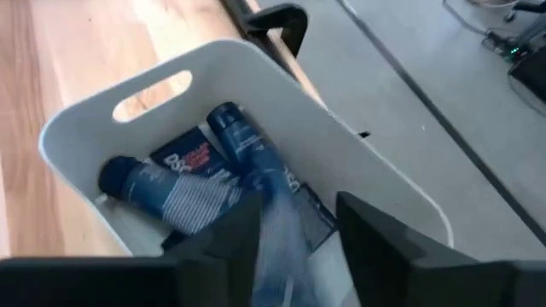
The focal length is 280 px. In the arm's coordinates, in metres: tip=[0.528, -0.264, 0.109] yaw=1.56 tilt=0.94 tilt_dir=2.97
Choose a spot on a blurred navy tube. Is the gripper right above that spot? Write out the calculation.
Blurred navy tube: at (277, 225)
Spot straight below the gripper: (255, 260)
Gap right in the picture ≈ 0.008 m
Gap up in the picture ≈ 0.014 m
Picture right, in the arm's axes = (cos(yaw), sin(yaw)) = (cos(1.56), sin(1.56)) = (0.011, 1.000)
Picture up, in the arm's axes = (-sin(yaw), cos(yaw)) = (-1.000, 0.011)
Move = gap right × picture right + gap up × picture up = 0.008 × (0.011, 1.000) + 0.014 × (-1.000, 0.011) = (-0.014, 0.008) m
Goal = tip + move = (0.528, -0.264) + (-0.014, 0.008) = (0.514, -0.256) m
Distance to move = √((-0.014)² + 0.008²) = 0.016 m
Lined up (within 0.02 m)? 0.016 < 0.02, so yes
